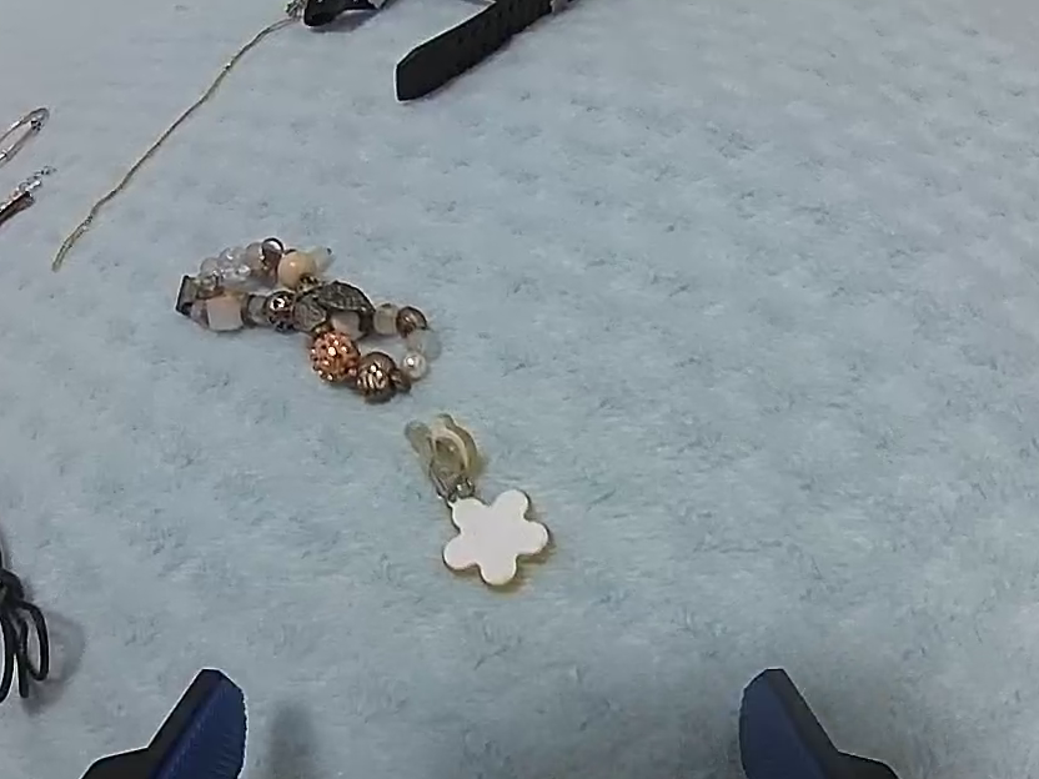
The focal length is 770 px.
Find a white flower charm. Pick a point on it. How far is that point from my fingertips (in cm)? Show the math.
Where the fingertips would meet: pixel (499, 713), depth ≈ 12.9 cm
White flower charm: pixel (498, 531), depth ≈ 14.4 cm
Forward = object depth − fingertip depth = 14.4 − 12.9 = 1.5 cm
Right of the fingertips ≈ 0.0 cm
Down from the fingertips ≈ -3.1 cm
Straight-line distance = √(forward² + right² + down²) = √(1.5² + 0.0² + (-3.1)²) = 3.4 cm
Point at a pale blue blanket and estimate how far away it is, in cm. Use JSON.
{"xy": [935, 316], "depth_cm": 15.3}
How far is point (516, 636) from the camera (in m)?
0.136
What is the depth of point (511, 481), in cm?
15.2
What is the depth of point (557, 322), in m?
0.169
